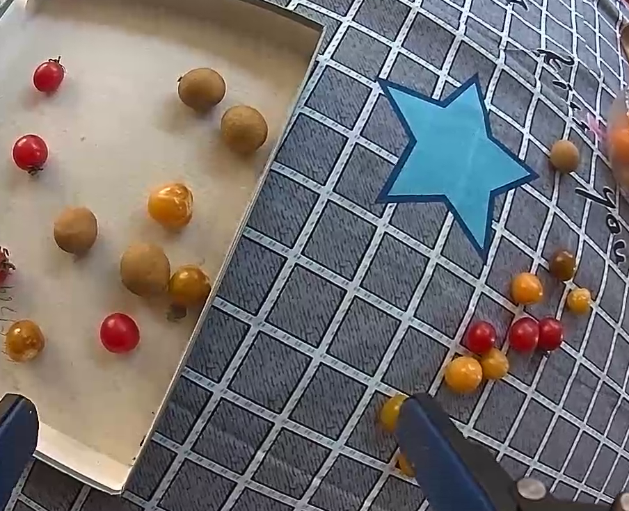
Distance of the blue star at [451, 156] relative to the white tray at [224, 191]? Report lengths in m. 0.156 m
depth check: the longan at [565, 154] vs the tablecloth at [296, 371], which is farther The longan
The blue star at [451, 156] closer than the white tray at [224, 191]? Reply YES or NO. NO
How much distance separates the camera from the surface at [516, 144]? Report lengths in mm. 295 mm
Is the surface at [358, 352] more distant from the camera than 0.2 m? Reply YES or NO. YES
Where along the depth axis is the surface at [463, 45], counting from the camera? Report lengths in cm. 29.4 cm
